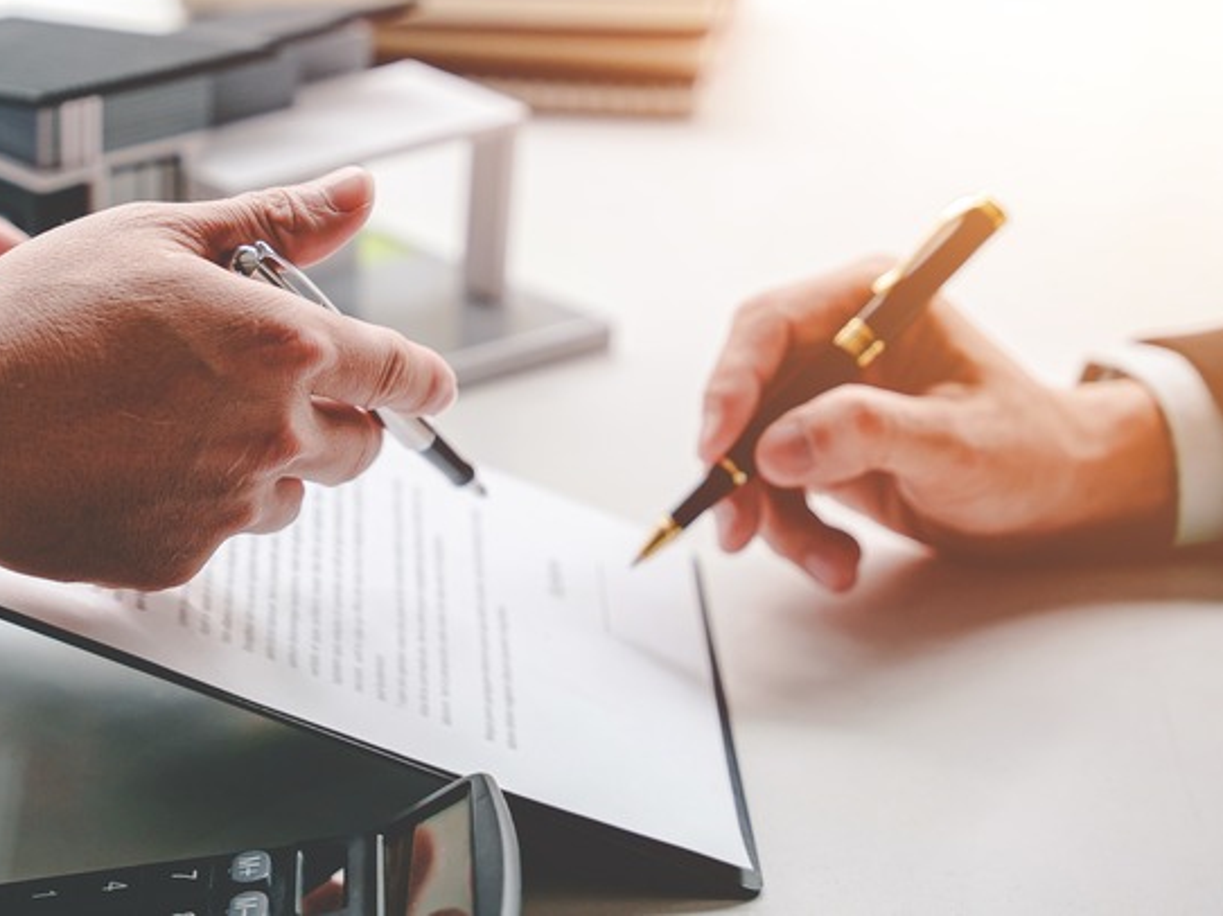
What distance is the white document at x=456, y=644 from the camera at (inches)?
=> about 29.2 in
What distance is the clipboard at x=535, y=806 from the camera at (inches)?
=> about 26.6 in
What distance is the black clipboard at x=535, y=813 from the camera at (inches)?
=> about 26.7 in
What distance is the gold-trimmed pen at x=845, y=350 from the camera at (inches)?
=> about 32.3 in
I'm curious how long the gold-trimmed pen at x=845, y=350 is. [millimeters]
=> about 149 mm
